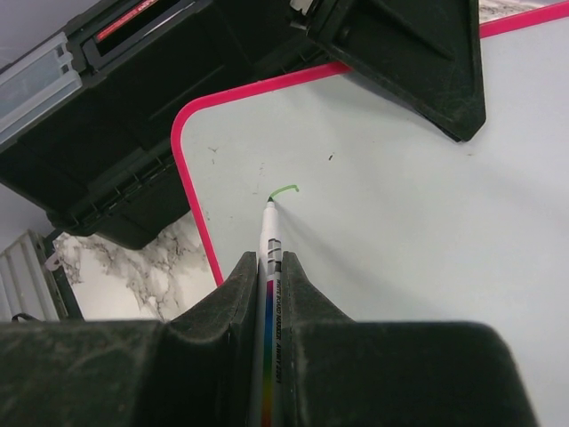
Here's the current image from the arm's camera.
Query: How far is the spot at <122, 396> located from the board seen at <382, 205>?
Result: About 15.9 centimetres.
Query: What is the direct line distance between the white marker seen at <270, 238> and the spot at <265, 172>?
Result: Roughly 4.6 centimetres in a straight line.
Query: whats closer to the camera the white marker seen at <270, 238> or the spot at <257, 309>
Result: The spot at <257, 309> is nearer.
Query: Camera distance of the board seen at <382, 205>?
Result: Somewhere near 17.7 centimetres.
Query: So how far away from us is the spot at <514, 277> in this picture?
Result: That's 17.7 centimetres.
